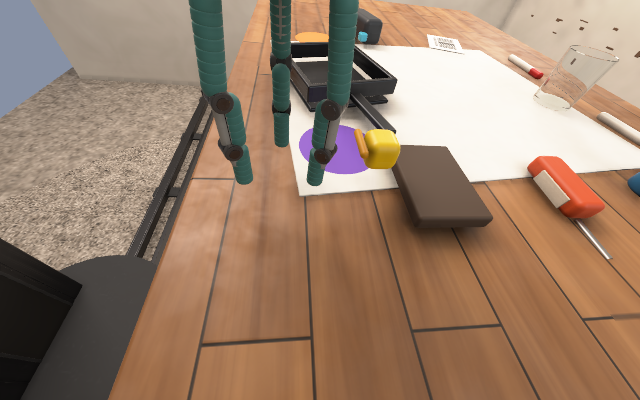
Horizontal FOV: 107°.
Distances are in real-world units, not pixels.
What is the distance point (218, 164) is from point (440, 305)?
0.907ft

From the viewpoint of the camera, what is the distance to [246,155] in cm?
19.9

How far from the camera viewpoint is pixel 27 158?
1.250 meters

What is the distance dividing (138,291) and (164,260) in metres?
0.616

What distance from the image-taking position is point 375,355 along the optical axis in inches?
7.00

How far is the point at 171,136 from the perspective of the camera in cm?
147.9

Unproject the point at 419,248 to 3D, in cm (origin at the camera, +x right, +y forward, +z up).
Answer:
(10.1, 24.2, -4.9)

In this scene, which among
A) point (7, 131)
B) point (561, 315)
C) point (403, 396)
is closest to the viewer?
point (403, 396)

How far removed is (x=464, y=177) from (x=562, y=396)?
0.199m

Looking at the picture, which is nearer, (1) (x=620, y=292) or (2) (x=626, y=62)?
(1) (x=620, y=292)

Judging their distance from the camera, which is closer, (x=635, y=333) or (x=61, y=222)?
(x=635, y=333)

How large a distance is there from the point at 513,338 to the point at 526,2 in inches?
90.79

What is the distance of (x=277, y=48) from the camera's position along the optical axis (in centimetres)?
19.6

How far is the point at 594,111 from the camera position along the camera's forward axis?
0.505 m

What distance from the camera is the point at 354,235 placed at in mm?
244

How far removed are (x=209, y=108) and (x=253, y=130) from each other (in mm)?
1644

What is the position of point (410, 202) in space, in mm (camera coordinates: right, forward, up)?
(95, 252, -3)

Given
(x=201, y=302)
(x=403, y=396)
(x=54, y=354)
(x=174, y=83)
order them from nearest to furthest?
1. (x=403, y=396)
2. (x=201, y=302)
3. (x=54, y=354)
4. (x=174, y=83)

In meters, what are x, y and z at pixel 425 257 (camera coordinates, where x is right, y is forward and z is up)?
(0.104, 0.236, -0.057)

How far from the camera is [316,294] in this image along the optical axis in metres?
0.202

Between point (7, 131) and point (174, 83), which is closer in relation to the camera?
point (7, 131)

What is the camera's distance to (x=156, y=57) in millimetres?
1732

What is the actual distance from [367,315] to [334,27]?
0.202 m
